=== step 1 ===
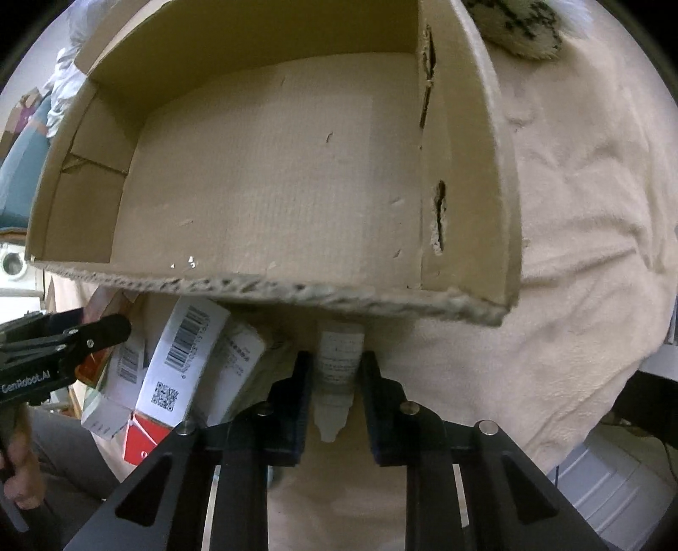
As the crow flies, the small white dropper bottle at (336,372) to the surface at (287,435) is 4.5 cm.
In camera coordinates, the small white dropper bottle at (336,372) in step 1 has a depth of 10.9 cm.
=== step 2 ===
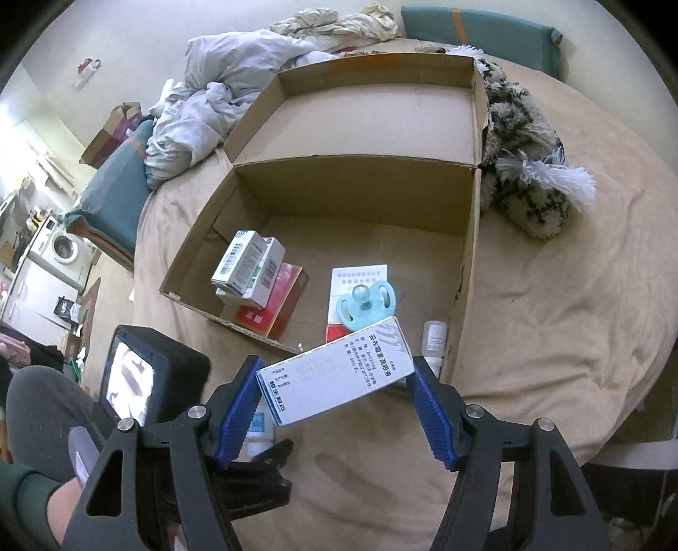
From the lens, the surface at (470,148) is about 18.0 cm away.
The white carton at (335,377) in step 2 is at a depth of 10.5 cm.
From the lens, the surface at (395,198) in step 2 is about 23.8 cm away.
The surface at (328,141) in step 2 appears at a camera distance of 22.3 cm.
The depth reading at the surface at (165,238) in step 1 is 13.1 cm.
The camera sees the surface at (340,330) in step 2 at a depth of 22.3 cm.
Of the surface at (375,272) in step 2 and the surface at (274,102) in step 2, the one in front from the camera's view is the surface at (375,272) in step 2.
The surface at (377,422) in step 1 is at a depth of 7.2 cm.
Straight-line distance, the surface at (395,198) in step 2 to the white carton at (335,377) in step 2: 19.2 cm.
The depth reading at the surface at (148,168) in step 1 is 13.4 cm.
